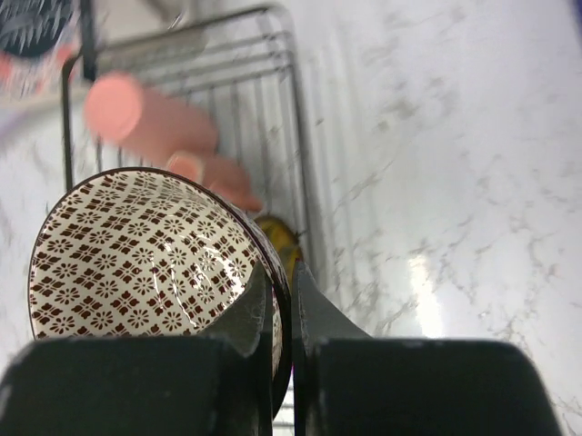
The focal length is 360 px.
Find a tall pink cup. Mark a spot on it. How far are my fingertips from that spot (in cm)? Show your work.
Where the fingertips would meet: at (284, 268), depth ≈ 14.9 cm
Tall pink cup: at (152, 124), depth ≈ 31.9 cm
Ahead = object depth - fingertip depth = 31.9 - 14.9 = 17.0 cm
Right of the fingertips ≈ -12.2 cm
Down from the fingertips ≈ -10.5 cm
Straight-line distance = sqrt(ahead^2 + right^2 + down^2) = sqrt(17.0^2 + (-12.2)^2 + (-10.5)^2) = 23.4 cm
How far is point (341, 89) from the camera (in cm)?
41.5
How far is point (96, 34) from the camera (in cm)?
41.6
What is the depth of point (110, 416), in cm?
3.0
